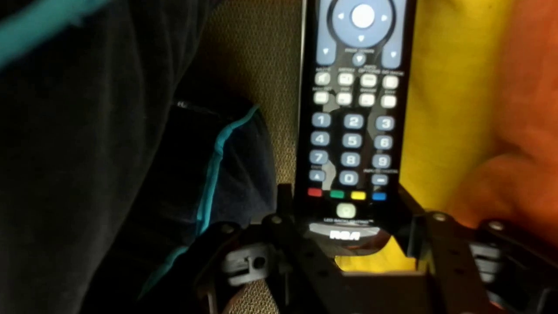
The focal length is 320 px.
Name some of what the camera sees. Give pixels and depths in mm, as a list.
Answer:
- grey-green woven seat (244,56): 245 mm
- black remote (351,148): 150 mm

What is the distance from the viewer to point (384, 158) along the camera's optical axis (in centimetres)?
15.0

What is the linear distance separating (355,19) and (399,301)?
0.112m

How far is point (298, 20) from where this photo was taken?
0.233 meters

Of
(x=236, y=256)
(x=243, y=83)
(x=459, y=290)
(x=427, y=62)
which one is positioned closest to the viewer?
(x=459, y=290)

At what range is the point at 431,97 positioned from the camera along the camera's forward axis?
18.4cm

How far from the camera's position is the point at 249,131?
0.210 m

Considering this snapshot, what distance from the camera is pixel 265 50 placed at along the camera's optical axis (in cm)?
24.4

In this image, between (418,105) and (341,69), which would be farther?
(418,105)

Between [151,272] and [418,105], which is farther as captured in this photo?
[418,105]

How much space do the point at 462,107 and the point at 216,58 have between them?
0.563 feet

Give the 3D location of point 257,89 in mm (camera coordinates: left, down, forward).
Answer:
(18, -56, 254)

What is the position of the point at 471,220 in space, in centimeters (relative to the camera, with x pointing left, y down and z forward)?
(-9.3, 3.0, 15.7)

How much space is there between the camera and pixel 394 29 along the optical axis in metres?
0.139

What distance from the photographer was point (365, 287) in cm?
8.9

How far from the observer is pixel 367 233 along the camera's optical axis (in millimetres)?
154

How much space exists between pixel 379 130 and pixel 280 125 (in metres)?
0.126

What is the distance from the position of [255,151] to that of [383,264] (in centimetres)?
12.7
